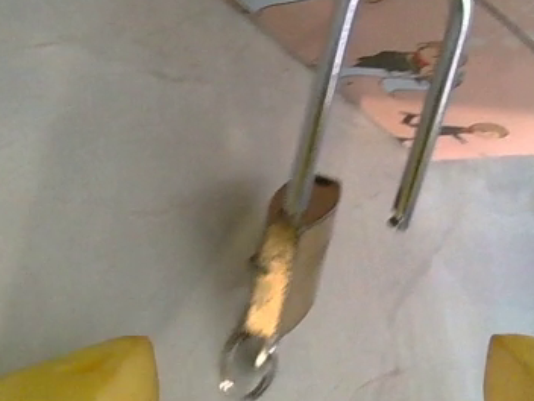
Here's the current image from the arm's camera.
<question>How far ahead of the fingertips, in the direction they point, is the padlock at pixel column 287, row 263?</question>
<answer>2.5 centimetres</answer>
